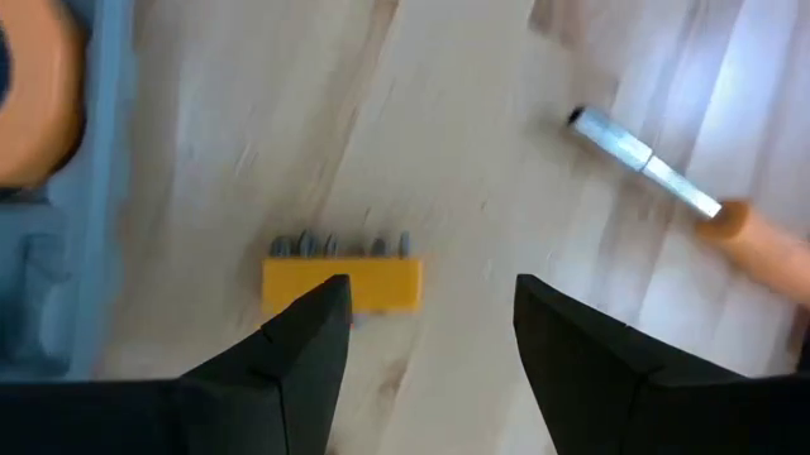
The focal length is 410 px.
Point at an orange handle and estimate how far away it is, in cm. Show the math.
Location: (763, 253)
Edges: (748, 273), (778, 227)
Size in pixels = √((778 − 748)² + (273 − 227)²) = 55 px
Real size ≈ 2.2 cm
Distance = focal length × real size ÷ size in pixels = 410 × 2.2 ÷ 55 = 16.4 cm
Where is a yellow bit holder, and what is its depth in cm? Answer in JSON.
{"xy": [385, 285], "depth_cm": 12.6}
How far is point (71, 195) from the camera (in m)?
0.094
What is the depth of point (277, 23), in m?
0.127
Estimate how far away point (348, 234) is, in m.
0.138
